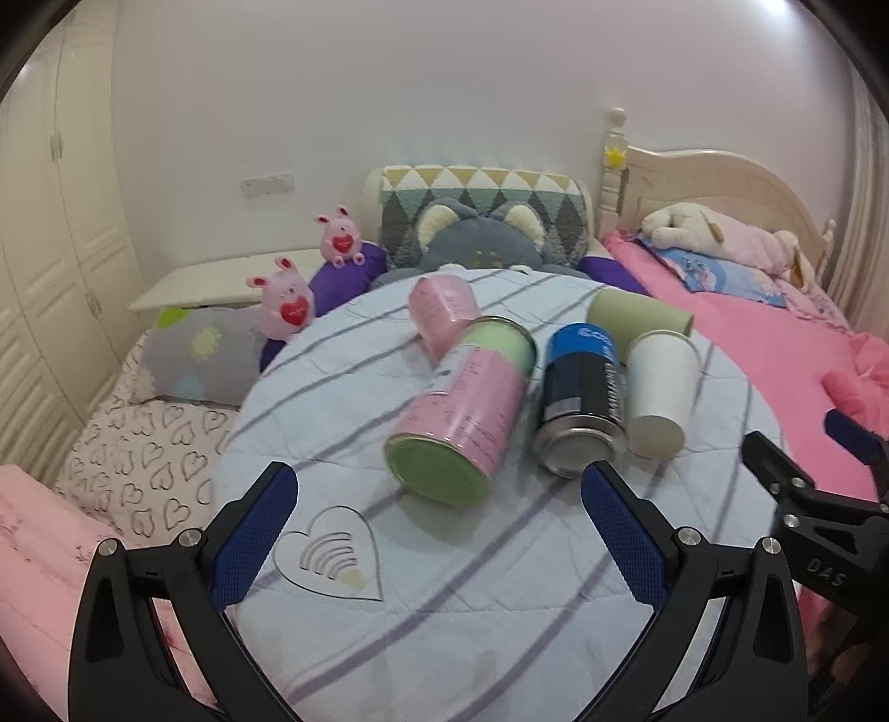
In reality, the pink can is 5.7 cm wide.
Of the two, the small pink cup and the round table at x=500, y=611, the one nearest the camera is the round table.
